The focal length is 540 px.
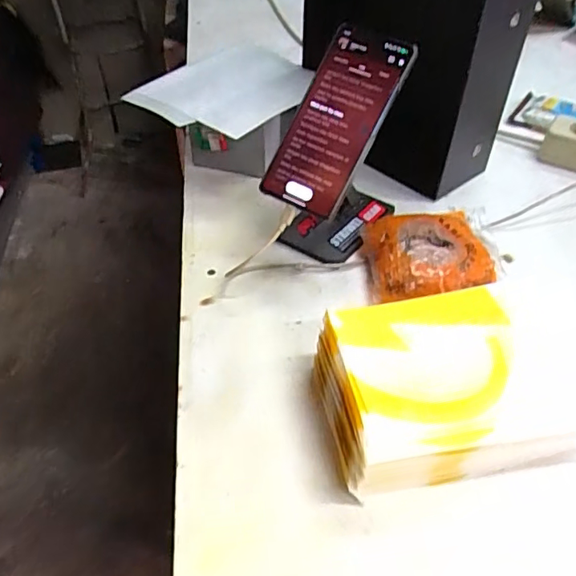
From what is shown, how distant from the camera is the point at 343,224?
1.858 ft

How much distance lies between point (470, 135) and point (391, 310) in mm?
257

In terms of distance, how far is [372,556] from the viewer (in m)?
0.340

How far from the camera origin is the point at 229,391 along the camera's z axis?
436 millimetres

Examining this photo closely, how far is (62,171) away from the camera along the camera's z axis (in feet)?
6.233

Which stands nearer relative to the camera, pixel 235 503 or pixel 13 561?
pixel 235 503

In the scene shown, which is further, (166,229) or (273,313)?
(166,229)

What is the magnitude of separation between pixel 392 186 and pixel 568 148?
21.9 centimetres

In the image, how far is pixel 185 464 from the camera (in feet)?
1.278

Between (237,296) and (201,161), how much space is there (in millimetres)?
231

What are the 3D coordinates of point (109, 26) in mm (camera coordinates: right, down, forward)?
(-559, -820, 1700)

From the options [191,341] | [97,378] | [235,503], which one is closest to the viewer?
[235,503]

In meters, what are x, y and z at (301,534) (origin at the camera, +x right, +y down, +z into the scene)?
(0.009, 0.160, 0.352)

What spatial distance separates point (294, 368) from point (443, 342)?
0.124m

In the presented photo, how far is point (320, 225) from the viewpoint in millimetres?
558

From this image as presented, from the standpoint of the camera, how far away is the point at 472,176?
63.3cm

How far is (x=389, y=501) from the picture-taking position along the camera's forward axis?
0.364 meters

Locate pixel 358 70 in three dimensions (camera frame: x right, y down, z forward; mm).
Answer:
(60, -185, 463)

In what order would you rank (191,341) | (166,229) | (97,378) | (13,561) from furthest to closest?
(166,229), (97,378), (13,561), (191,341)

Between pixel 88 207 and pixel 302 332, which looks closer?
pixel 302 332

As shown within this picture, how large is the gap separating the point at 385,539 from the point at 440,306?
17.6 cm

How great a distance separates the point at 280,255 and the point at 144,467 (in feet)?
2.384

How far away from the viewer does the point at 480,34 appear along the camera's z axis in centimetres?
47.9
